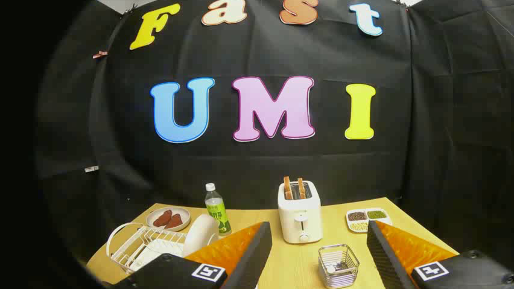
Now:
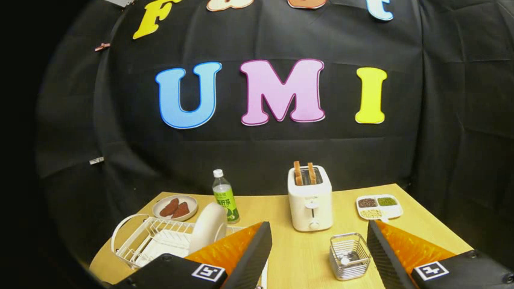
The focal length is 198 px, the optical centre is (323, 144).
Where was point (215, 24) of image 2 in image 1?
[209, 39]
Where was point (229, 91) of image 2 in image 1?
[222, 107]
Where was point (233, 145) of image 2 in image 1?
[224, 160]
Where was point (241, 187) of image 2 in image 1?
[232, 201]
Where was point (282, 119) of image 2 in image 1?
[273, 135]
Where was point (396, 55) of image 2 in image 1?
[385, 70]
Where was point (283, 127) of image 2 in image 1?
[273, 143]
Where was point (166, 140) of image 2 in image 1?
[159, 153]
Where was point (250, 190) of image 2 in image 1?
[241, 204]
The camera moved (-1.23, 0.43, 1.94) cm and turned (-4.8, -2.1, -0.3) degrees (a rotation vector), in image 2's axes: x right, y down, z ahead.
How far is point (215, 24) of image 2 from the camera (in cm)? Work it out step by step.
Match in image 1: (209, 39)
Lens distortion: too large to triangulate
Depth by eye ≈ 59.5 cm
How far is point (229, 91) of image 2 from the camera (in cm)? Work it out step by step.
Match in image 1: (222, 107)
Lens distortion: too large to triangulate
Depth by eye ≈ 68.5 cm
